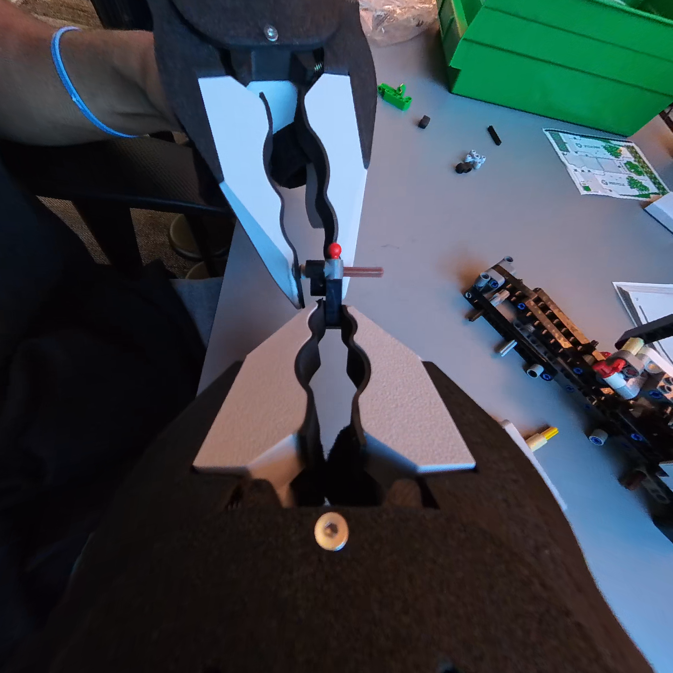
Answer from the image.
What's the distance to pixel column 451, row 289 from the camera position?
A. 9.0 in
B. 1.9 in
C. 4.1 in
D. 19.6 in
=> A.
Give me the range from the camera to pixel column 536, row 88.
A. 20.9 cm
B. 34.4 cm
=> B.
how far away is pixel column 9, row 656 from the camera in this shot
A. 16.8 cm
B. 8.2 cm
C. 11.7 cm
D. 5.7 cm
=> A.
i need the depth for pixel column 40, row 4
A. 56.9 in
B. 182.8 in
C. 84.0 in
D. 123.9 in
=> A.
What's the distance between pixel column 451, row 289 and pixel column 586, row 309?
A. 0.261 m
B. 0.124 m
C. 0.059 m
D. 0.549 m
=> B.
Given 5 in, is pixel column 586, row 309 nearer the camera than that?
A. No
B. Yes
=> A.
